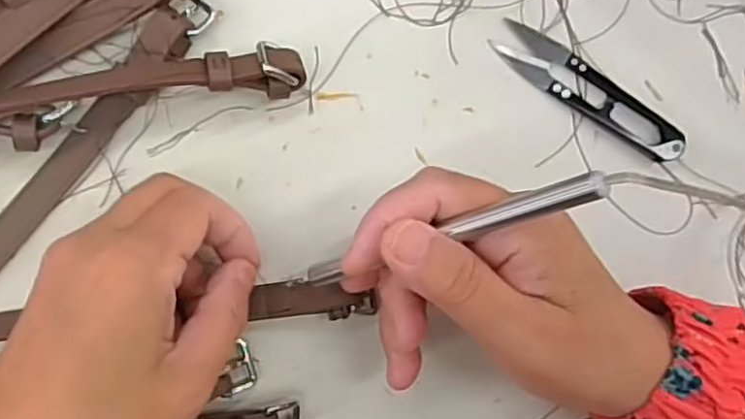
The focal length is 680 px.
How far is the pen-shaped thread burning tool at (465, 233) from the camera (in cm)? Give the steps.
Opposite edges: (288, 284), (607, 180)
Actual span across the view ≈ 12.2 cm
Span in the image = √((607 − 288)² + (284 − 180)²) = 336 px
Depth = focal length × actual span ÷ span in the image = 680 × 12.2 ÷ 336 = 24.7 cm
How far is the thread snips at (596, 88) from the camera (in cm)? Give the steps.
Opposite edges: (491, 43), (678, 159)
Actual span across the view ≈ 10.5 cm
Span in the image = √((678 − 491)² + (159 − 43)²) = 220 px
Depth = focal length × actual span ÷ span in the image = 680 × 10.5 ÷ 220 = 32.5 cm
